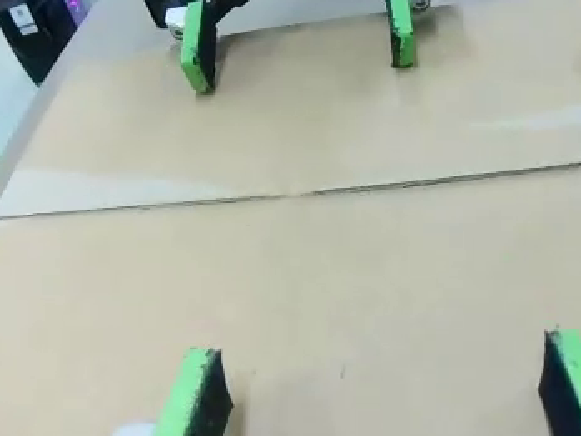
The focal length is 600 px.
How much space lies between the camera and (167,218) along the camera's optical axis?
0.733 ft

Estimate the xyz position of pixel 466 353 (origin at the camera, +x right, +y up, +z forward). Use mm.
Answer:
(45, -36, 150)

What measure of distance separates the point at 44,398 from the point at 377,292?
4.23 inches

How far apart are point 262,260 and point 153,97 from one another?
118 millimetres

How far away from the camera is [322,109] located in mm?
246

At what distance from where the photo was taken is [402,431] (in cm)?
14.0

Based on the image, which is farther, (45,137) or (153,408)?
(45,137)

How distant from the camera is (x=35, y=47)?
6.220 ft

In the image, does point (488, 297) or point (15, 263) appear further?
point (15, 263)

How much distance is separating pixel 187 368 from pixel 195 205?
0.100 m

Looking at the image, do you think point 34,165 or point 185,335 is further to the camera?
point 34,165

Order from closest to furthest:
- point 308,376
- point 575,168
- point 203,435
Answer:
point 203,435, point 308,376, point 575,168

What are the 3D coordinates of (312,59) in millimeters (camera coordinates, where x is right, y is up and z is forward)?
(9, 73, 270)

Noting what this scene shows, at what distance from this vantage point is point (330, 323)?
173mm

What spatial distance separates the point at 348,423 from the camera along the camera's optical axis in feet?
0.475

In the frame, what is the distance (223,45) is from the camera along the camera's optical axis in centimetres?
29.4

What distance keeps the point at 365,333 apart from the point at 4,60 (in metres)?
0.644

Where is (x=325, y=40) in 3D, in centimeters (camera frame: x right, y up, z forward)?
(1.6, 8.4, 27.7)

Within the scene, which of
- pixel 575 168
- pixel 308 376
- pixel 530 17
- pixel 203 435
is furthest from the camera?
pixel 530 17

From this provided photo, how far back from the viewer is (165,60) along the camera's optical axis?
0.297 metres

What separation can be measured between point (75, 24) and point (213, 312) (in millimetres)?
2150

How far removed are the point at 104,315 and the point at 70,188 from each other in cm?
8.1

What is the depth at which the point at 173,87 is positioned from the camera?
0.280m
